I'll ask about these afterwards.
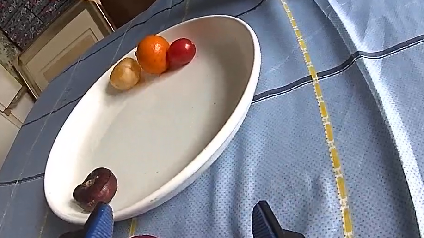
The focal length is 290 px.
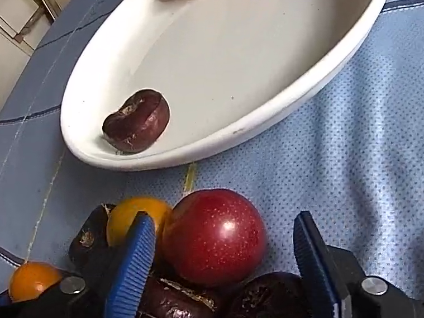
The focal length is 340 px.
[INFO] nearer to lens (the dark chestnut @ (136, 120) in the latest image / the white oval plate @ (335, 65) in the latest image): The white oval plate
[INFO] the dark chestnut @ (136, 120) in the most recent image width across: 4.1 centimeters
